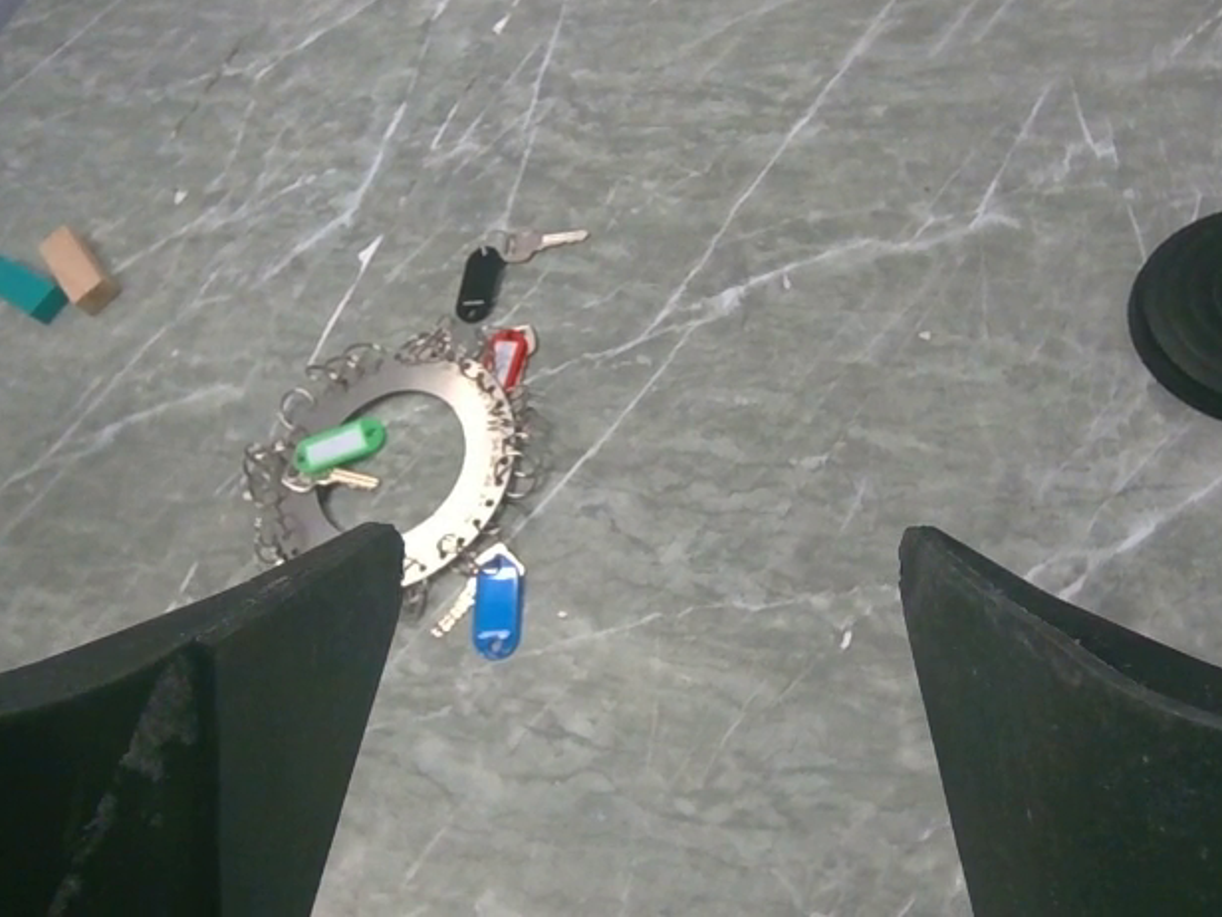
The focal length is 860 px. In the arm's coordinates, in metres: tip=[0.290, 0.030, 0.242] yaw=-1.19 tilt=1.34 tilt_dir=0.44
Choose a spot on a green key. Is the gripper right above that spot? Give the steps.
Green key: at (350, 441)
Spot straight below the gripper: (793, 732)
Error right in the picture ≈ -0.230 m
Error up in the picture ≈ 0.155 m
Picture right, in the arm's axes = (cos(yaw), sin(yaw)) = (cos(-1.19), sin(-1.19)) = (0.372, -0.928)
Picture up, in the arm's axes = (-sin(yaw), cos(yaw)) = (0.928, 0.372)
Move = error right × picture right + error up × picture up = -0.230 × (0.372, -0.928) + 0.155 × (0.928, 0.372) = (0.058, 0.271) m
Target = tip + move = (0.290, 0.030) + (0.058, 0.271) = (0.348, 0.301) m
Length of the move = √(0.058² + 0.271²) = 0.277 m
Lined up (within 0.02 m)? 0.277 ≥ 0.02, so no
